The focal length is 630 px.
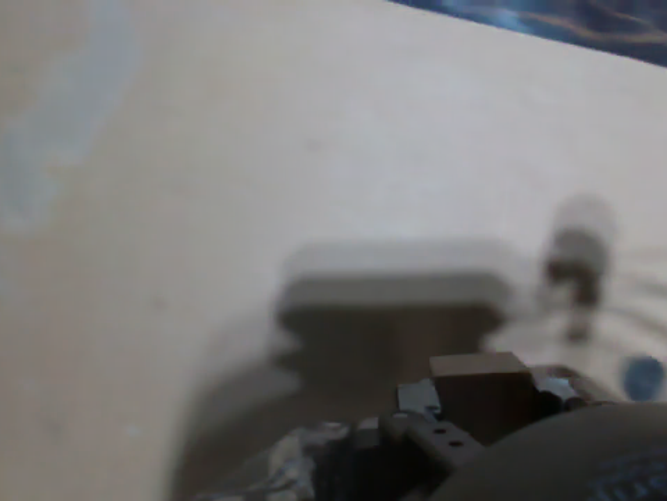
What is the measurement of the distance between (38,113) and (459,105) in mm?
178

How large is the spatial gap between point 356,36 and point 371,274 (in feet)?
0.33

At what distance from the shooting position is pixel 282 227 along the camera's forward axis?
27.2 centimetres

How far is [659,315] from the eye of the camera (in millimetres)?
267

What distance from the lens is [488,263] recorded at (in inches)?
10.59

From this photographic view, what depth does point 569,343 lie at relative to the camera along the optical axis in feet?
0.88

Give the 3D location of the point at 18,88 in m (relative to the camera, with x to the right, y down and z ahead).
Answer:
(-0.132, -0.068, 0.275)

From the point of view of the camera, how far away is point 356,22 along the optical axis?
0.27m

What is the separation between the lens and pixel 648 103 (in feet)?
0.86

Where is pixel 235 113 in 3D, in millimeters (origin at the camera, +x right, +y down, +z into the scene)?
(-41, -58, 270)

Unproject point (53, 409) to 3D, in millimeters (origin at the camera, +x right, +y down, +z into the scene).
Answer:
(-122, 69, 283)

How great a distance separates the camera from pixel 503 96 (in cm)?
26.4

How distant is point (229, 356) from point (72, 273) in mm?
76

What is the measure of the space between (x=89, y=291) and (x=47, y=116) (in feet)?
0.25

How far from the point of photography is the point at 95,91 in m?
0.27

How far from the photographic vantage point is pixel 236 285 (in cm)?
27.5

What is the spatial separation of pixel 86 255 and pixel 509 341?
0.19m

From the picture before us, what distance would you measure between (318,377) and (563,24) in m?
0.18
